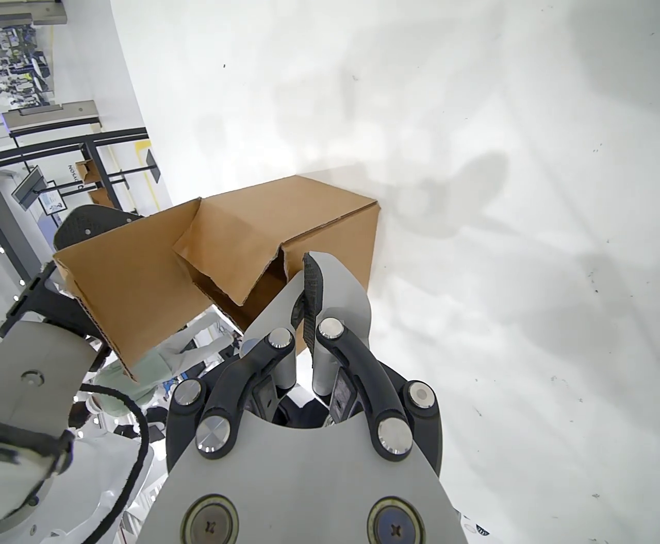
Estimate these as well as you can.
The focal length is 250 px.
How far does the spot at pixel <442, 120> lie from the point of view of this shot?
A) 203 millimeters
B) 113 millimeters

B

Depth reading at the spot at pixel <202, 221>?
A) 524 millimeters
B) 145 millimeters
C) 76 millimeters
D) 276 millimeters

B

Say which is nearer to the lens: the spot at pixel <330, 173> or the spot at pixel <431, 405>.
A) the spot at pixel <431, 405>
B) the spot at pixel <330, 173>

A

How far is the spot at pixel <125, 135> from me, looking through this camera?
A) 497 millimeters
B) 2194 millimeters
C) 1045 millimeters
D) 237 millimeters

C

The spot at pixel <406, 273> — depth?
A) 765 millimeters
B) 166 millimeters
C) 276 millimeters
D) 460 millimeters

B

